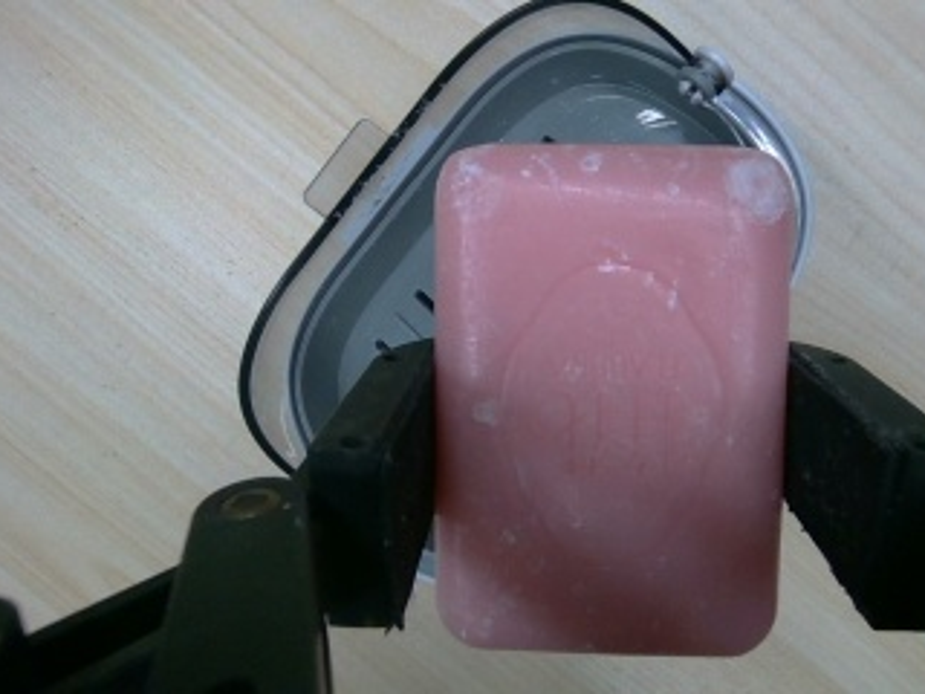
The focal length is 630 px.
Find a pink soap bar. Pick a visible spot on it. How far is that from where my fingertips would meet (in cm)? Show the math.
Where the fingertips would meet: pixel (600, 383), depth ≈ 11.2 cm
Pink soap bar: pixel (614, 247), depth ≈ 8.3 cm
Ahead = object depth − fingertip depth = 8.3 − 11.2 = -2.9 cm
Right of the fingertips ≈ 0.0 cm
Down from the fingertips ≈ -2.0 cm
Straight-line distance = √(ahead² + right² + down²) = √((-2.9)² + 0.0² + (-2.0)²) = 3.5 cm
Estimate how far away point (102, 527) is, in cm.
19.9
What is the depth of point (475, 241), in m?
0.08
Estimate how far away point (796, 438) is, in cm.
8.9
